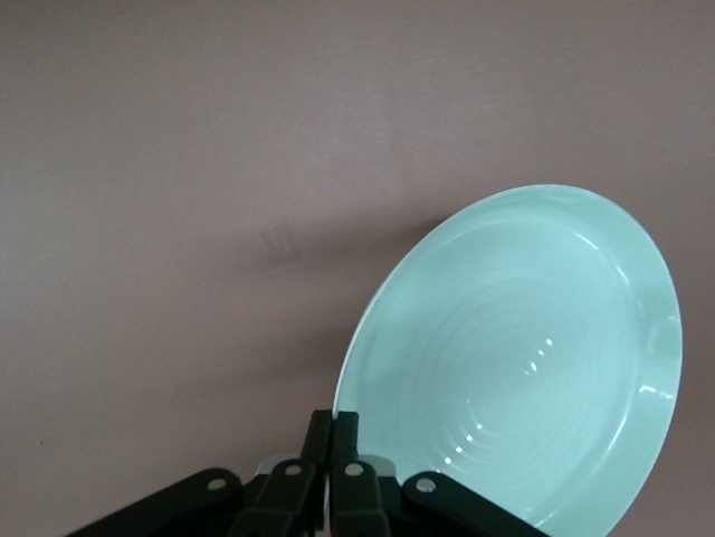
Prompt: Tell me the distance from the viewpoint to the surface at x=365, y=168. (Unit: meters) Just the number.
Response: 0.284

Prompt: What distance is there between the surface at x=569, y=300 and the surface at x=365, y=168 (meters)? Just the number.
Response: 0.150

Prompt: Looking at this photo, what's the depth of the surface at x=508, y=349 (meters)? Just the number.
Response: 0.196

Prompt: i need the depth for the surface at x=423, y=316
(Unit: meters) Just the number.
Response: 0.182

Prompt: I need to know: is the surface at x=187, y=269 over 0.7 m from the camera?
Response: nope

